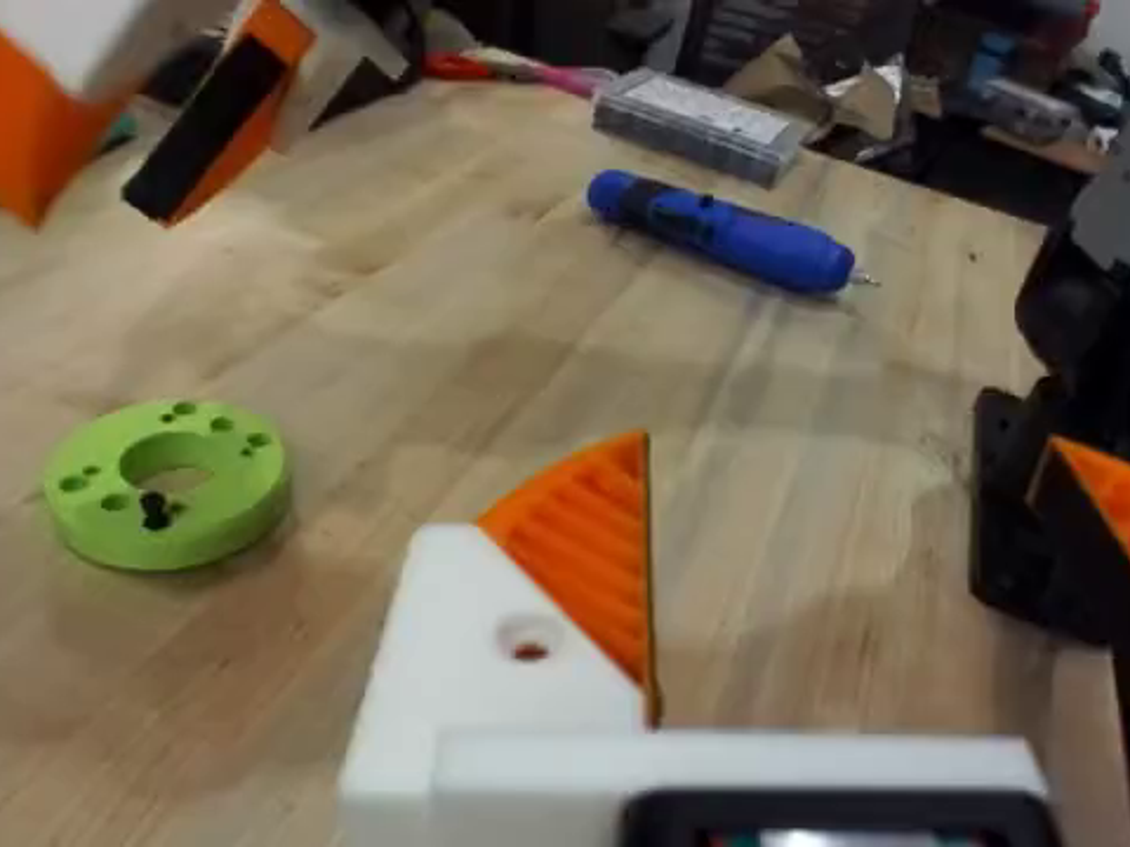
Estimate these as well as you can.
### How long is the screwdriver, as best you can tell? (in cm)
Roughly 21.1 cm

### Find the depth of the screwdriver. (in cm)
Roughly 62.3 cm

### Quick check: the screwdriver wider than 2 cm?
Yes

